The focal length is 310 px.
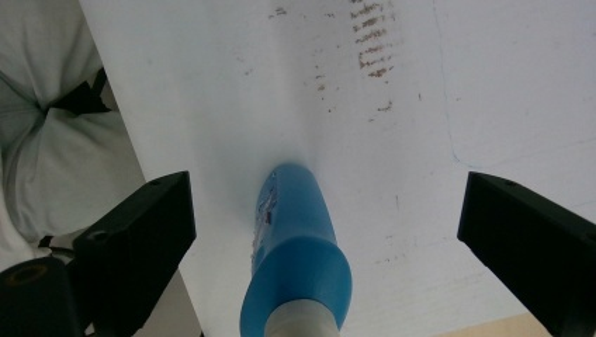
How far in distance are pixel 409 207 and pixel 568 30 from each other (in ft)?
0.73

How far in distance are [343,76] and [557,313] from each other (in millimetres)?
245

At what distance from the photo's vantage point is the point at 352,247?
1.072 feet

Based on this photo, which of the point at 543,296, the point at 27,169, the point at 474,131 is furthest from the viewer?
the point at 27,169

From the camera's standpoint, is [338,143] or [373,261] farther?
[373,261]

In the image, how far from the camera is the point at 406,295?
0.35m

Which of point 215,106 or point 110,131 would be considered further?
point 110,131

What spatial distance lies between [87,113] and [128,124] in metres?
0.30

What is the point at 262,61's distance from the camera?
275 mm

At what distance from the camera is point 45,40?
0.38 m

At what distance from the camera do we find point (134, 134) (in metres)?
0.28

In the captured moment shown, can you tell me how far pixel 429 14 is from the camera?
0.28m

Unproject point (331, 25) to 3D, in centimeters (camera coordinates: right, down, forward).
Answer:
(3.0, -12.7, 27.1)

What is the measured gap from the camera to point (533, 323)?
0.37 metres

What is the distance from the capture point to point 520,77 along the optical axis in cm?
29.4

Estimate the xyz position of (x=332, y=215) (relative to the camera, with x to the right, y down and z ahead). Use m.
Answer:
(0.036, 0.049, 0.316)

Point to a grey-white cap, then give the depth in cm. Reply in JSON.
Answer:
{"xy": [298, 319], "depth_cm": 12.0}

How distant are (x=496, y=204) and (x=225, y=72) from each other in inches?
9.68
